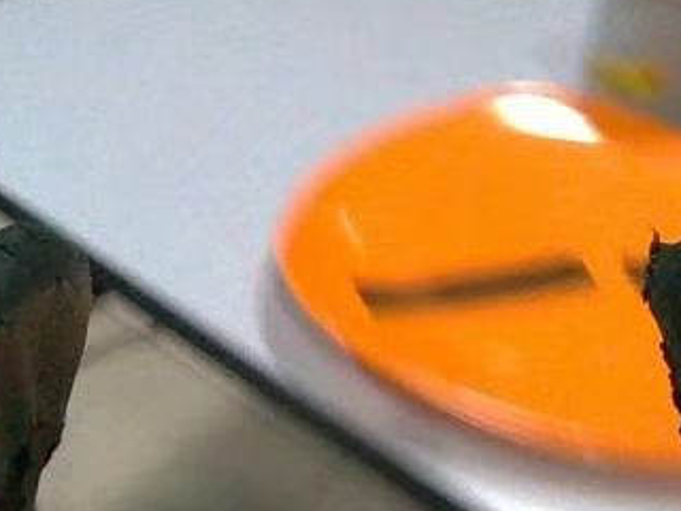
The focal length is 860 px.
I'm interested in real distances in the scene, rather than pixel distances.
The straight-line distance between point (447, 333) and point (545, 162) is 0.124 m.
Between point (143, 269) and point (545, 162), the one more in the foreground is point (143, 269).
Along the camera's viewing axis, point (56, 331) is 0.089 m out.
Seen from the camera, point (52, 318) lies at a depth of 0.087 m.
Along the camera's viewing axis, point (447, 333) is 0.293 m out.
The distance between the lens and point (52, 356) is 0.088 m.
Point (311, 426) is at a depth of 0.276 m.
